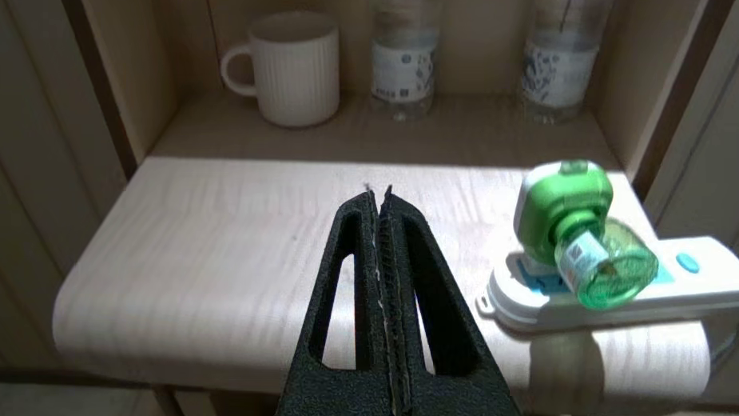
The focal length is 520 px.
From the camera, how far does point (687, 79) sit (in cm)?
39.3

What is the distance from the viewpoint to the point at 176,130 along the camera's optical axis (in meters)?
0.500

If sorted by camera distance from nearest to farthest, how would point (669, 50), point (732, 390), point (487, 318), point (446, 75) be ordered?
point (487, 318) → point (669, 50) → point (446, 75) → point (732, 390)

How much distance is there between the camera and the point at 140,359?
0.339m

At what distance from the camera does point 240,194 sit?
0.425 m

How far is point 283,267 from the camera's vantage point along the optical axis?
1.182 ft

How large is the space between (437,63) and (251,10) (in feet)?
0.635

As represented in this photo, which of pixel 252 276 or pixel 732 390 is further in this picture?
pixel 732 390

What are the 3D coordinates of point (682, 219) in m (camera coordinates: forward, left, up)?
(0.677, -0.391, -0.016)

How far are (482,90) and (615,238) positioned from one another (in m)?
0.315

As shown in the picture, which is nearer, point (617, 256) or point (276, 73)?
point (617, 256)

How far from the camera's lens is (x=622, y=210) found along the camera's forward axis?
1.315 ft

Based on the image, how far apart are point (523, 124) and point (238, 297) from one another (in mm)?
310

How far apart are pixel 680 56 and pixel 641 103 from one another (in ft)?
0.173

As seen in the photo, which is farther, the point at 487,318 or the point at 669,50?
the point at 669,50

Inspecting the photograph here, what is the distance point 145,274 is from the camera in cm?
35.6

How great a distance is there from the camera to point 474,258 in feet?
1.183

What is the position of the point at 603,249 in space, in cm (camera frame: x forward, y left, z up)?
(25.0, -10.9, -2.0)

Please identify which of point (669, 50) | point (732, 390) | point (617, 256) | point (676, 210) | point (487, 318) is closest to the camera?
point (617, 256)

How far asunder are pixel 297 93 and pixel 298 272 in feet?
0.649

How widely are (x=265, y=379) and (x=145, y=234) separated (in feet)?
0.491

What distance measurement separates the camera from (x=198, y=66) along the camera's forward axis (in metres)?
0.547

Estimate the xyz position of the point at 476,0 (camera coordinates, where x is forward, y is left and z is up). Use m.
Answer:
(0.500, -0.098, 0.193)
